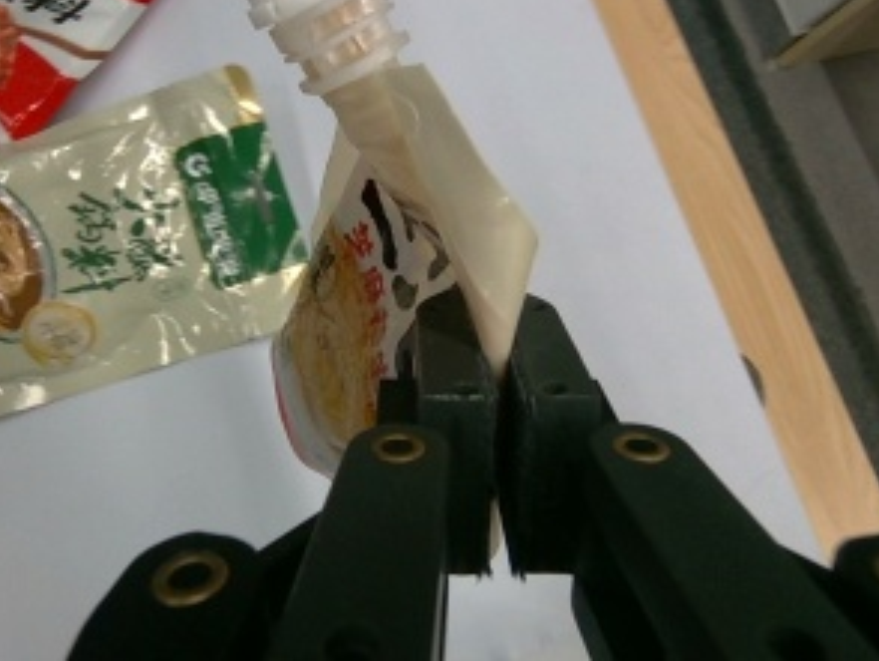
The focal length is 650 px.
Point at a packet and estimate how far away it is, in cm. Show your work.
Position in the image: (91, 258)
Edges: (47, 131), (122, 375)
Size in the image = √((122 - 47)² + (375 - 131)²) = 255 px
True size ≈ 11.6 cm
Distance = focal length · true size / size in the image = 650 · 11.6 / 255 = 29.6 cm
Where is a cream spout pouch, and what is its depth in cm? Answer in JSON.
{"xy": [423, 225], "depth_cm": 9.5}
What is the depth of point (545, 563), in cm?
8.0
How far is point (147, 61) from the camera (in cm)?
34.2
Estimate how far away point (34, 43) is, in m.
0.308
